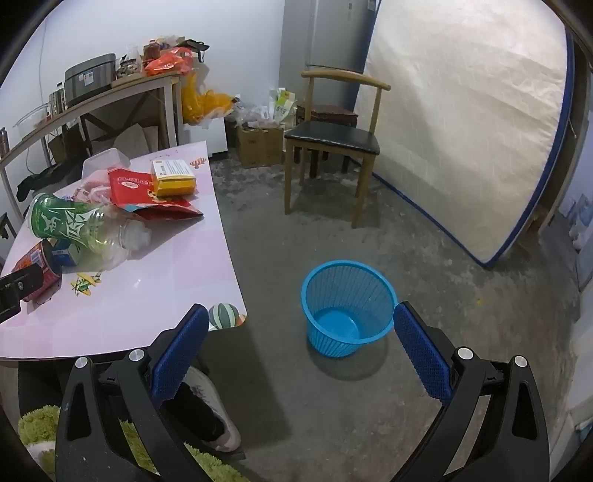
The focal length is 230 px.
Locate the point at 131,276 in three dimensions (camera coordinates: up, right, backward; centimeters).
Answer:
(-4.0, -21.2, -22.6)

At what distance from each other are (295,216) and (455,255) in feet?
2.883

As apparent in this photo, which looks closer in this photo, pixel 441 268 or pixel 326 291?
pixel 326 291

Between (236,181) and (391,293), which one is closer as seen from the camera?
(391,293)

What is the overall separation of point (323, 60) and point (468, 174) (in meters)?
1.318

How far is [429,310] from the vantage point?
2.539ft

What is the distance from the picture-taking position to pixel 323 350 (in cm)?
60.3

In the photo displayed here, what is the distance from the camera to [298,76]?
4.875 feet

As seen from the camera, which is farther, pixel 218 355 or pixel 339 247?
pixel 339 247

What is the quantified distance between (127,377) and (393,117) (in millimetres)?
1654

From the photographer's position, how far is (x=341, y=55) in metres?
1.328

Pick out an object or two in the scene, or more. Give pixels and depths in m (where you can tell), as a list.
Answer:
- table [167,282]: 0.228 m
- shoe [221,408]: 0.435 m
- blue mesh bin [348,307]
- mattress [463,122]: 0.860 m

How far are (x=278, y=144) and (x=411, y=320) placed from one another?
1.577m

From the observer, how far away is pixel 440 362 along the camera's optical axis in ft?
0.198

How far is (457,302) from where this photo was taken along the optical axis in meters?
0.801

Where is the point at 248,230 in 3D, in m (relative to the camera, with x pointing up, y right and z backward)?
(0.065, -0.242, -1.027)

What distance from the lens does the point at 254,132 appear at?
136.1cm

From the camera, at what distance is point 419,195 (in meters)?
1.263
